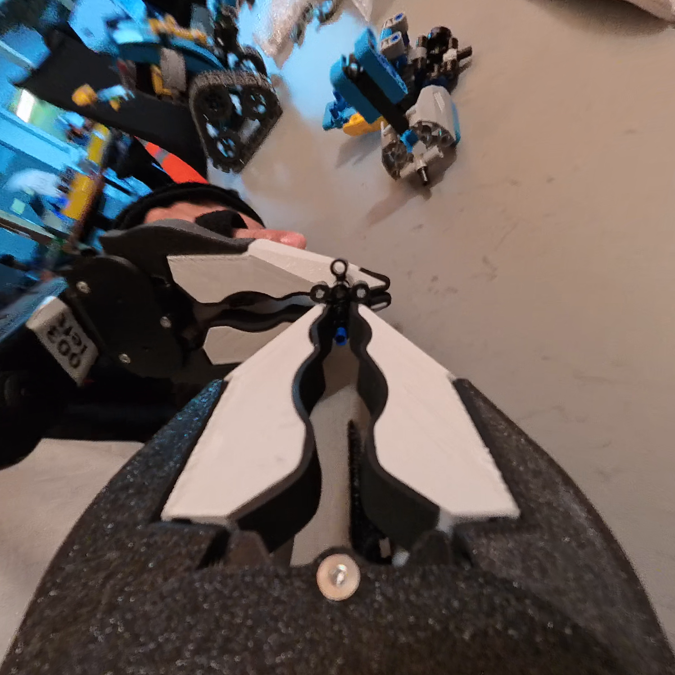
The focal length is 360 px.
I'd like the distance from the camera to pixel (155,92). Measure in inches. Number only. 16.4
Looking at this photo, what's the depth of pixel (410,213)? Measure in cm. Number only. 21.5
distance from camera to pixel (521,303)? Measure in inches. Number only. 5.8
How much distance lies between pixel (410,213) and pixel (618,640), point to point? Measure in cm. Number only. 20.3
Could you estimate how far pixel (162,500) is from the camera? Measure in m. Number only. 0.066
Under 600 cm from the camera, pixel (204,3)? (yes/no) Yes.
